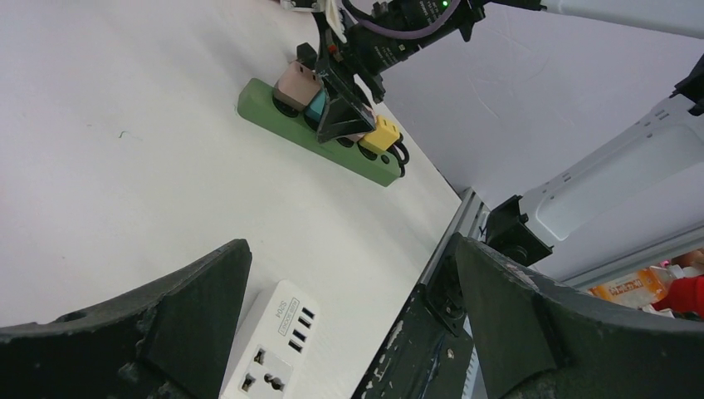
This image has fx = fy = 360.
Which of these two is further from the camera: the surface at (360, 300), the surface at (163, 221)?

The surface at (360, 300)

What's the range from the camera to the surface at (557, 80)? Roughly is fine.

658 millimeters

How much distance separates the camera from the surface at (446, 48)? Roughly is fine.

718 millimeters

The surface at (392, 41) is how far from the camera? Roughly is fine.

357 millimeters

